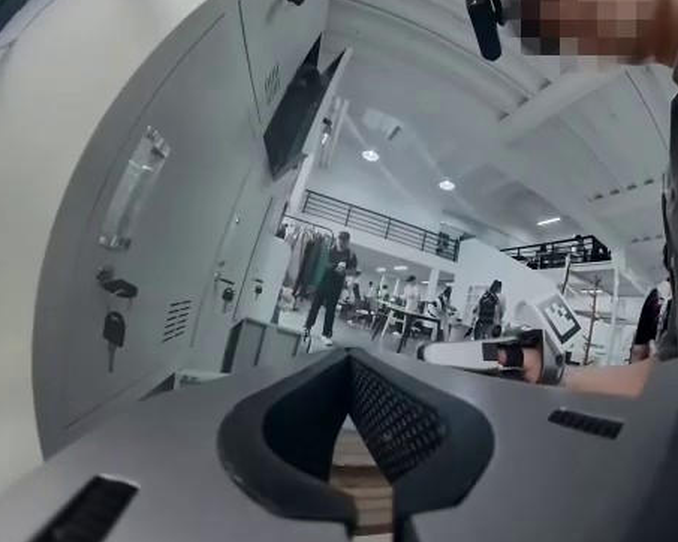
What distance separates the point at (181, 172) from the camera? (Unit: inches) Answer in a sentence.
Answer: The point at (181, 172) has a depth from the camera of 8.2 inches.
What's the as-the-crow-flies distance from the point at (225, 298) to the point at (181, 172)? (Unit: inches) Answer in a sentence.
Answer: Measured in 3D, the distance from the point at (225, 298) to the point at (181, 172) is 11.4 inches.
between the point at (220, 66) and the point at (225, 298) which is further from camera
Answer in a sentence.
Answer: Of the point at (220, 66) and the point at (225, 298), the more distant from the viewpoint is the point at (225, 298).
